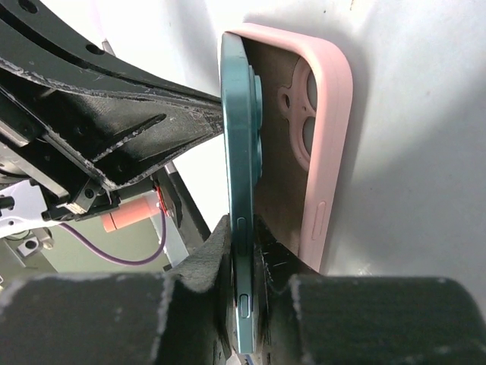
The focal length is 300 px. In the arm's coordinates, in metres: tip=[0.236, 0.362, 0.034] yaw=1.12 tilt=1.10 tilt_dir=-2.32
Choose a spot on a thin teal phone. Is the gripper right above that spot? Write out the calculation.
Thin teal phone: pixel (240, 83)
Spot straight below the gripper: (272, 207)
Gap right in the image ~ 0.021 m (measured in the arm's xy plane; from this camera angle, the point appears left of the landing spot)
Gap up in the image ~ 0.074 m
Image right, in the arm's axes = (cos(yaw), sin(yaw)) = (cos(1.12), sin(1.12)) = (0.436, 0.900)
Image up, in the arm's axes = (-sin(yaw), cos(yaw)) = (-0.900, 0.436)
Move = gap right * image right + gap up * image up = 0.021 * (0.436, 0.900) + 0.074 * (-0.900, 0.436) = (-0.057, 0.051) m
Target = tip + move = (0.236, 0.362) + (-0.057, 0.051) = (0.179, 0.413) m
Distance to move = sqrt((-0.057)**2 + 0.051**2) = 0.076 m
Lined up (within 0.02 m)? 0.076 >= 0.02, so no
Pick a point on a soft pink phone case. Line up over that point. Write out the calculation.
Soft pink phone case: pixel (328, 62)
Spot straight below the gripper: (272, 207)
Gap right in the image ~ 0.035 m
Gap up in the image ~ 0.080 m
Image right, in the arm's axes = (cos(yaw), sin(yaw)) = (cos(1.12), sin(1.12)) = (0.436, 0.900)
Image up, in the arm's axes = (-sin(yaw), cos(yaw)) = (-0.900, 0.436)
Move = gap right * image right + gap up * image up = 0.035 * (0.436, 0.900) + 0.080 * (-0.900, 0.436) = (-0.057, 0.066) m
Target = tip + move = (0.236, 0.362) + (-0.057, 0.066) = (0.179, 0.428) m
Distance to move = sqrt((-0.057)**2 + 0.066**2) = 0.087 m
Lined up before moving (within 0.02 m)? 0.087 >= 0.02, so no
